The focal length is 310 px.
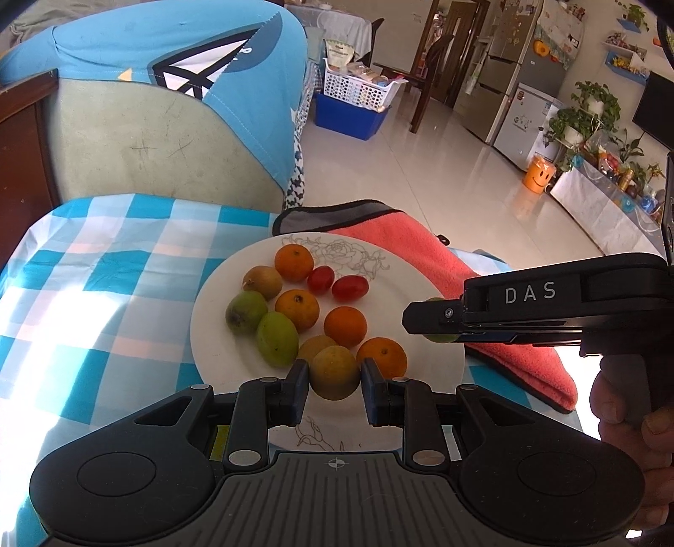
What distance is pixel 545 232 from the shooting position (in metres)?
1.415

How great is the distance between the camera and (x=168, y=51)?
0.656ft

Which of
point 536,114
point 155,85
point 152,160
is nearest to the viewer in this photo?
point 155,85

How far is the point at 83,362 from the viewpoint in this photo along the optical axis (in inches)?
6.51

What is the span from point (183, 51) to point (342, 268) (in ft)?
0.868

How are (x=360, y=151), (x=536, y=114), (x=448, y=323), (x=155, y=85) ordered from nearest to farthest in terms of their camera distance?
1. (x=448, y=323)
2. (x=155, y=85)
3. (x=360, y=151)
4. (x=536, y=114)

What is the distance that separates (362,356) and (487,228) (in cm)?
123.1

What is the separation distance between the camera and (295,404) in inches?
3.98

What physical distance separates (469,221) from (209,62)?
119.5cm

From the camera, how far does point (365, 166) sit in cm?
131.2

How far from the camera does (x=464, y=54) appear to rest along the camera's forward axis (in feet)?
10.466

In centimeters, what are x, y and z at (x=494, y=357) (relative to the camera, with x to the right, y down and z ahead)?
(13.4, 5.7, 24.2)

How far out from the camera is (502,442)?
6.0 cm

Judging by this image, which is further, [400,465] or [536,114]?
[536,114]

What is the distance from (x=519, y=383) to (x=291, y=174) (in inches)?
12.81

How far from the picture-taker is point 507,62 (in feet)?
6.687

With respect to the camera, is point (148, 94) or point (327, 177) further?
point (327, 177)

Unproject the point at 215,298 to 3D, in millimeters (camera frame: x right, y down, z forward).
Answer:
(-91, 6, 221)

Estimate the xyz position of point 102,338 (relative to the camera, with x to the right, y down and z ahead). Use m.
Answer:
(-0.175, 0.035, 0.184)

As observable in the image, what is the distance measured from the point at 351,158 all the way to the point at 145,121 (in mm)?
1205

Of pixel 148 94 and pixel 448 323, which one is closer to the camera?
pixel 448 323

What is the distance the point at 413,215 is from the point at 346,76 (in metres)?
0.889

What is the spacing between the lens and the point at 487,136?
247.8 centimetres
